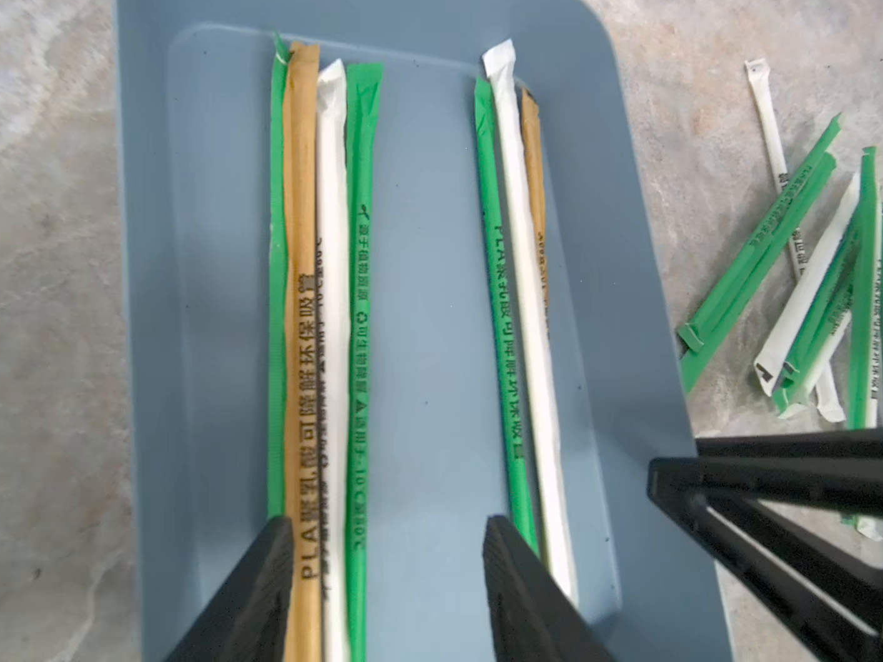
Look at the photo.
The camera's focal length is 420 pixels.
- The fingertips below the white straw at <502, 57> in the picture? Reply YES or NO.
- YES
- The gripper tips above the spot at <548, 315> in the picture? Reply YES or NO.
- NO
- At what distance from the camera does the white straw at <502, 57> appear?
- 0.187m
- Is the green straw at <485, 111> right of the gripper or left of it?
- right
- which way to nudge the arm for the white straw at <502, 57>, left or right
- right
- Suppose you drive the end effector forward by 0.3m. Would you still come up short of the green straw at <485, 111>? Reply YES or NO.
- NO
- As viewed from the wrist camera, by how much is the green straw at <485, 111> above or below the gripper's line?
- up by 0.071m
